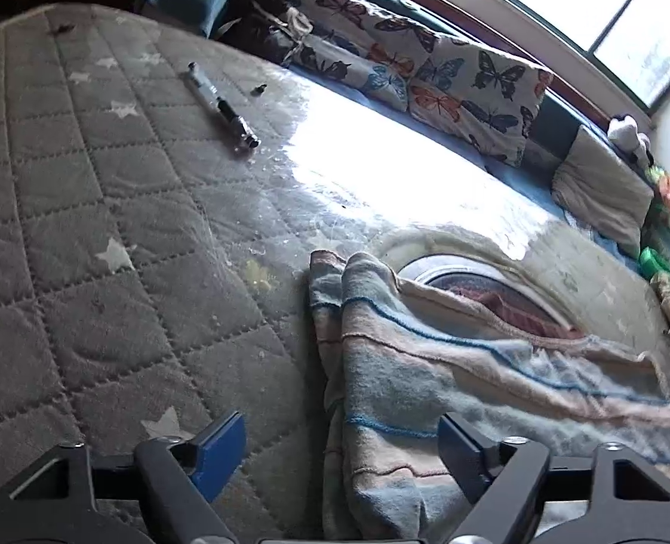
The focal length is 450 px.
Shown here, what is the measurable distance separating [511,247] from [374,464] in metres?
0.326

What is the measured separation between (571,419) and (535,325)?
0.085 metres

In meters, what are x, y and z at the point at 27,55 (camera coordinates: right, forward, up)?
(-0.282, 0.304, 0.208)

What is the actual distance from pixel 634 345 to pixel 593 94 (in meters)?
2.640

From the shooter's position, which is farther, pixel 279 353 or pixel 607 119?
pixel 607 119

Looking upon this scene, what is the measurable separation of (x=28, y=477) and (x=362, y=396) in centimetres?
13.9

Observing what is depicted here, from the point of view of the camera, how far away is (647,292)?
1.968ft

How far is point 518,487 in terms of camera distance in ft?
0.242

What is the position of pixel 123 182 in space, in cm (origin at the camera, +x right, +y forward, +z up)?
(-12.9, 24.9, 5.7)

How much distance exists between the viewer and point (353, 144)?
42.0 cm

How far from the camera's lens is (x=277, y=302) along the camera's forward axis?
0.239 metres

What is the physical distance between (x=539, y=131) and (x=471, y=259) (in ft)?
6.018

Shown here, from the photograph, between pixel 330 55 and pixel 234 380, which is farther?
pixel 330 55

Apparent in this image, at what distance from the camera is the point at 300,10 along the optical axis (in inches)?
60.86

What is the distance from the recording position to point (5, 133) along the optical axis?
23.1 cm

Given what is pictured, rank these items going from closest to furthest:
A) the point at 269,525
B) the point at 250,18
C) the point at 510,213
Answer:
1. the point at 269,525
2. the point at 510,213
3. the point at 250,18

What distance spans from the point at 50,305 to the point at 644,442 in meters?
0.429

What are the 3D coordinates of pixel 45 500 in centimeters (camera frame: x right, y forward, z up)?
(-5.3, 6.0, -4.0)

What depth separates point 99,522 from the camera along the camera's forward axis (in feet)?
0.190

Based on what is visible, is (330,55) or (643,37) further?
(643,37)

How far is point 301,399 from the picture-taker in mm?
203

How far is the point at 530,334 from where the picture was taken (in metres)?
0.322

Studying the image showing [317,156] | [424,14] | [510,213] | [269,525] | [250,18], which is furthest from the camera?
[424,14]
